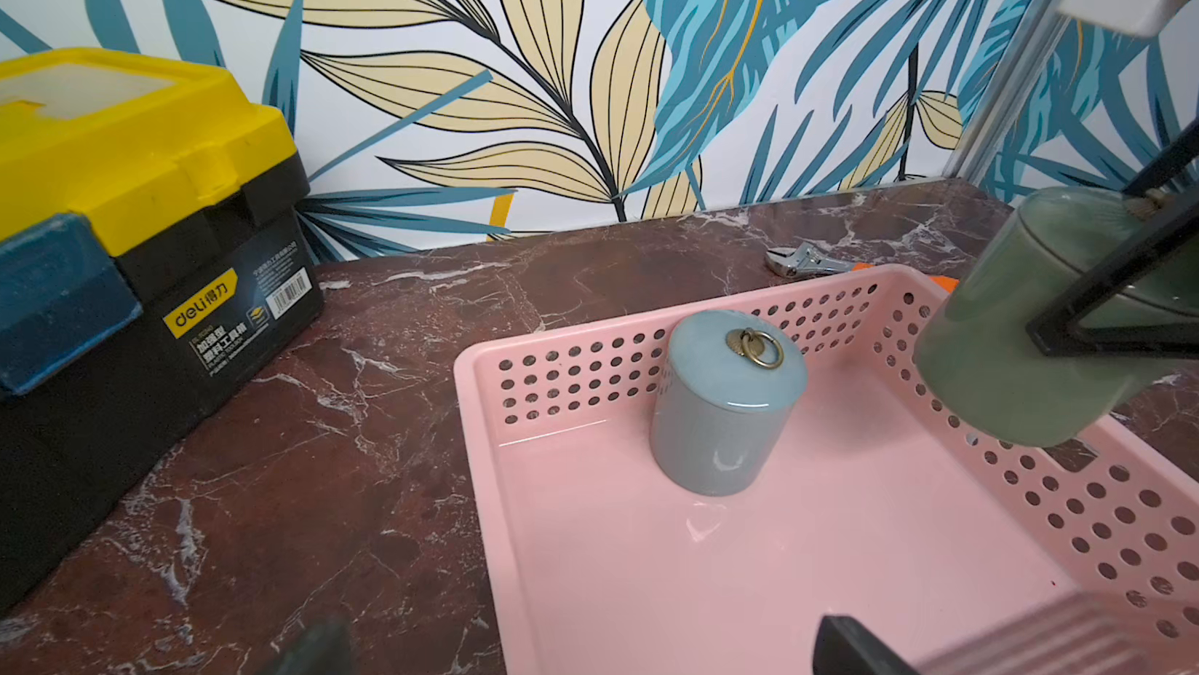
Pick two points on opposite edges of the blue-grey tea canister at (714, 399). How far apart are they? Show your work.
Physical span: about 7.3 cm
Edges: (664, 372), (780, 434)
Span in the image = sqrt((780 - 664)^2 + (434 - 372)^2) = 132 px
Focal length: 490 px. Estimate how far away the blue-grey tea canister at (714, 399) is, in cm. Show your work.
Depth = focal length * physical span / span in the image = 490 * 7.3 / 132 = 27.1 cm
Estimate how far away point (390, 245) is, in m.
0.526
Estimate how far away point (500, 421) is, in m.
0.325
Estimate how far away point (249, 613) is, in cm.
26.3
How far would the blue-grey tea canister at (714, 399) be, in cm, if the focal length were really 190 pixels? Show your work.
Depth = focal length * physical span / span in the image = 190 * 7.3 / 132 = 10.5 cm
